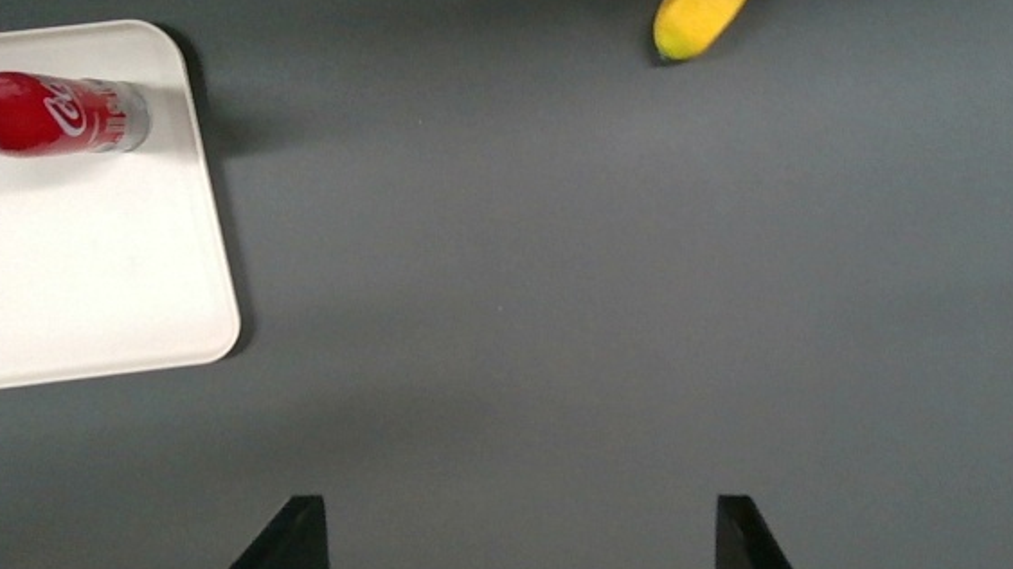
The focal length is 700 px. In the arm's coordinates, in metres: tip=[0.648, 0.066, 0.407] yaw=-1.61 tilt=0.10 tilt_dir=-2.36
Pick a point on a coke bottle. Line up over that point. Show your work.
Coke bottle: pixel (54, 114)
Spot straight below the gripper: (511, 240)
Gap right in the image: about -0.275 m
Gap up in the image: about 0.102 m
Image right, in the arm's axes = (cos(yaw), sin(yaw)) = (cos(-1.61), sin(-1.61)) = (-0.039, -0.999)
Image up, in the arm's axes = (-sin(yaw), cos(yaw)) = (0.999, -0.039)
Move = gap right * image right + gap up * image up = -0.275 * (-0.039, -0.999) + 0.102 * (0.999, -0.039) = (0.113, 0.271) m
Target = tip + move = (0.648, 0.066) + (0.113, 0.271) = (0.761, 0.337) m
Distance to move = sqrt(0.113^2 + 0.271^2) = 0.294 m
Lined up before the move (within 0.02 m)? 0.294 >= 0.02, so no
